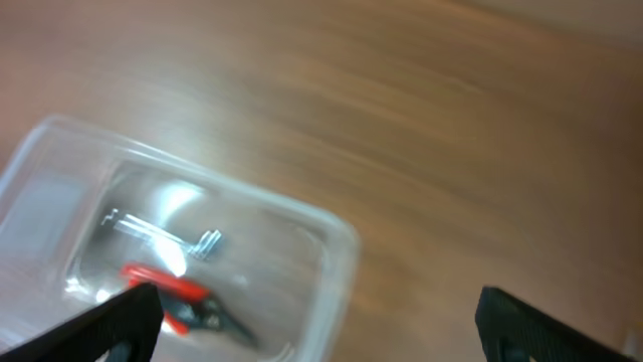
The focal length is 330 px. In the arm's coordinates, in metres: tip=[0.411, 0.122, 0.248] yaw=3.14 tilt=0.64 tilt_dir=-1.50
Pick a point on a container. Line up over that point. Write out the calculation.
Container: at (264, 247)
Where the gripper would land: (332, 264)
Gap right in the picture ≈ -0.074 m
Gap up in the picture ≈ 0.017 m
Picture right, in the arm's axes = (cos(yaw), sin(yaw)) = (cos(3.14), sin(3.14)) = (-1.000, 0.002)
Picture up, in the arm's axes = (-sin(yaw), cos(yaw)) = (-0.002, -1.000)
Move = gap right × picture right + gap up × picture up = -0.074 × (-1.000, 0.002) + 0.017 × (-0.002, -1.000) = (0.074, -0.017) m
New position = tip + move = (0.411, 0.122) + (0.074, -0.017) = (0.485, 0.105) m
Distance to move = √(0.074² + (-0.017)²) = 0.076 m
Lined up before moving (within 0.02 m)? 0.076 ≥ 0.02, so no
